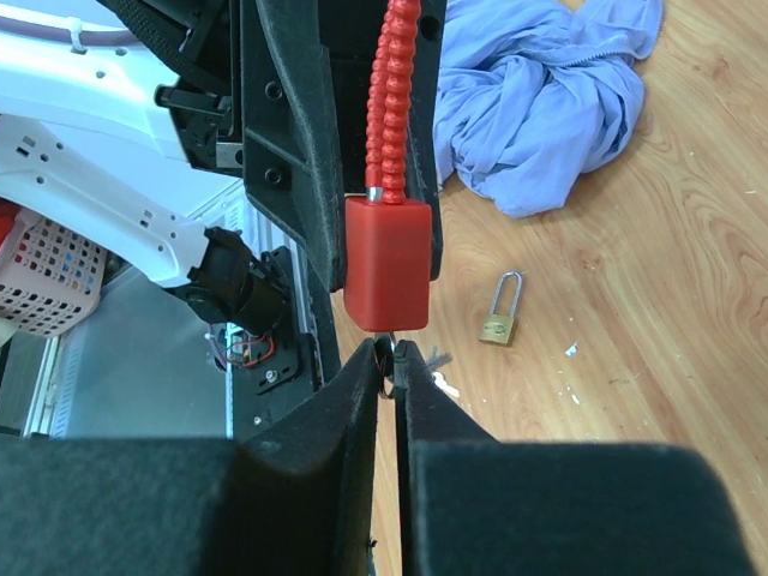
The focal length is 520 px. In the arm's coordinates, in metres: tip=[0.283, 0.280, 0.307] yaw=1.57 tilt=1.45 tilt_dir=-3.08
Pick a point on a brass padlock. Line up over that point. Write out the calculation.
Brass padlock: at (499, 324)
Going straight down, the gripper lands at: (600, 506)
Error right in the image ≈ -0.057 m
Error up in the image ≈ 0.156 m
Image right, in the arm's axes = (cos(yaw), sin(yaw)) = (cos(1.57), sin(1.57)) = (0.001, 1.000)
Image up, in the arm's axes = (-sin(yaw), cos(yaw)) = (-1.000, 0.001)
Move = error right · image right + error up · image up = -0.057 · (0.001, 1.000) + 0.156 · (-1.000, 0.001) = (-0.156, -0.057) m
Target = tip + move = (0.283, 0.280) + (-0.156, -0.057) = (0.127, 0.223) m
Length of the move = √((-0.156)² + (-0.057)²) = 0.166 m
Lined up to begin with (within 0.02 m)? 0.166 ≥ 0.02, so no
